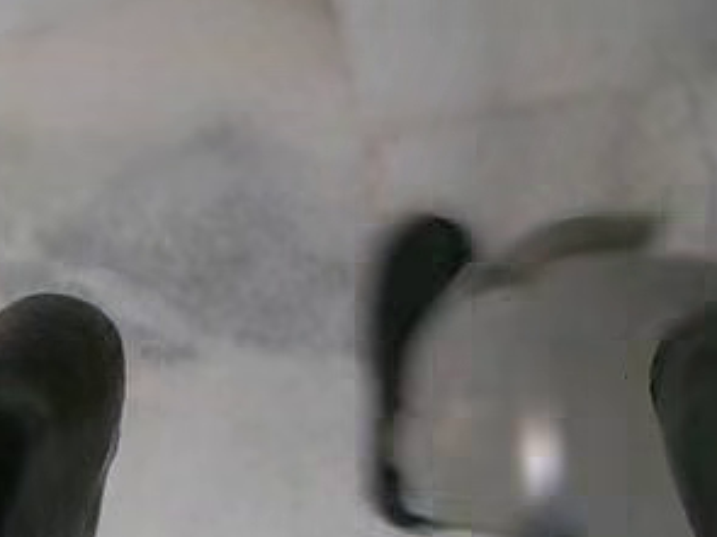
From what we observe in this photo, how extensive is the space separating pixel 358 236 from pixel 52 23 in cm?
22.6

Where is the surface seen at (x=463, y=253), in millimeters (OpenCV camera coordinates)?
(63, -7, 595)

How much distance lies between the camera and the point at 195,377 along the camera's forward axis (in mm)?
617

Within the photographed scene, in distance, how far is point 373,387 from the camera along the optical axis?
602mm

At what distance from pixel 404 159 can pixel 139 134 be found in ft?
0.531

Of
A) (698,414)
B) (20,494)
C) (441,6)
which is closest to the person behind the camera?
(20,494)

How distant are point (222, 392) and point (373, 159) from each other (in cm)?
17.5

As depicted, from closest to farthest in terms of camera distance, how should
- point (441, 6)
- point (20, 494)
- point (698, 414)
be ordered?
1. point (20, 494)
2. point (698, 414)
3. point (441, 6)

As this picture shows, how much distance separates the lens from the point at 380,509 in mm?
610

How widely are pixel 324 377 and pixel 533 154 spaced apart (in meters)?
0.189

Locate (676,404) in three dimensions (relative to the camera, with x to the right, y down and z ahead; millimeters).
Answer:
(33, 14, 103)

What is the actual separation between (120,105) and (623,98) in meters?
0.303

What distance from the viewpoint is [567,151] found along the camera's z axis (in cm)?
59.7

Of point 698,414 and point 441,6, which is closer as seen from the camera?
point 698,414

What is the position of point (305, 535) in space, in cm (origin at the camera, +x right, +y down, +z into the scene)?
(-3.5, 17.2, 61.7)

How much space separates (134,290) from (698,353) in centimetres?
53.9

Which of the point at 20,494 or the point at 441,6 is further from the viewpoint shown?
the point at 441,6

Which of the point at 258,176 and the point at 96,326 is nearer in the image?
the point at 96,326

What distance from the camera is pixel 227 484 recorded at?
613 mm

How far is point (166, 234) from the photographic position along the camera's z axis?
600mm

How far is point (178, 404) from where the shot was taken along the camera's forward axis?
614 mm

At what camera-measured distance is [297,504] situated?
0.620m

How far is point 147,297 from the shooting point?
23.93 inches
